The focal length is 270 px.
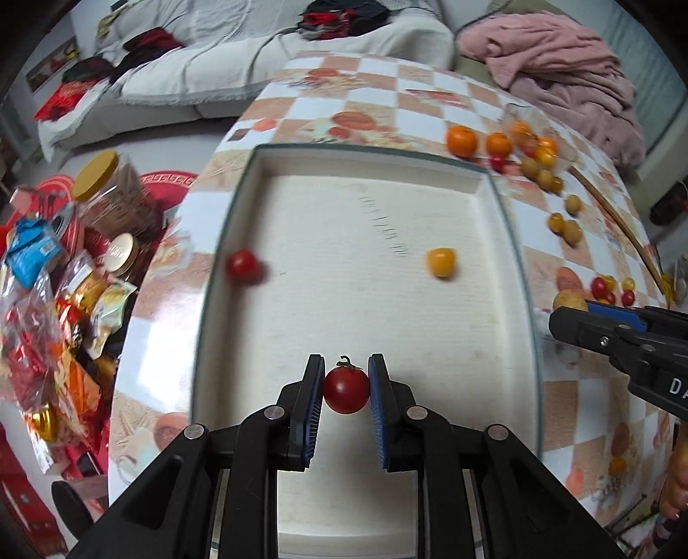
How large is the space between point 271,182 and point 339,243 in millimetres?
91

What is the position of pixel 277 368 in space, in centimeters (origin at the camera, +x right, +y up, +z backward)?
(-4.4, -4.7, -15.8)

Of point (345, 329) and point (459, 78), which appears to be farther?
point (459, 78)

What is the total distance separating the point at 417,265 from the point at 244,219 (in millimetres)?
136

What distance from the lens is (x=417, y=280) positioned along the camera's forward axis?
186mm

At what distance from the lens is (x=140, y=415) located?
13.7cm

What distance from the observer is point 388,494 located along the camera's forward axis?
0.131 m

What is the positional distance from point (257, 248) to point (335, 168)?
100 millimetres

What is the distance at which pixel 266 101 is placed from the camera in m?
0.280

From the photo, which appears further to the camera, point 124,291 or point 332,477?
point 124,291

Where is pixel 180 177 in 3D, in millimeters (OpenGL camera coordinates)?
(-374, 261, -470)

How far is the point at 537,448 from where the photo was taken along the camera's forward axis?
11.6cm

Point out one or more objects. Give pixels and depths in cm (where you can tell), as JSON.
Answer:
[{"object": "white tray", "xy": [514, 241], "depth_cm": 17.4}, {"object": "sofa", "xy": [258, 56]}, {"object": "red cherry tomato", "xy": [346, 390], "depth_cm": 10.9}, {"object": "yellow tomato", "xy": [441, 262], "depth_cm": 17.5}]

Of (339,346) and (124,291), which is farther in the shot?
(124,291)

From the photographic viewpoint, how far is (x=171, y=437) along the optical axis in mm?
135

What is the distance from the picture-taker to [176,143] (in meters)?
1.025

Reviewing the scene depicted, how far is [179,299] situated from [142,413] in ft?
0.307

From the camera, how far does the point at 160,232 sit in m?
0.411
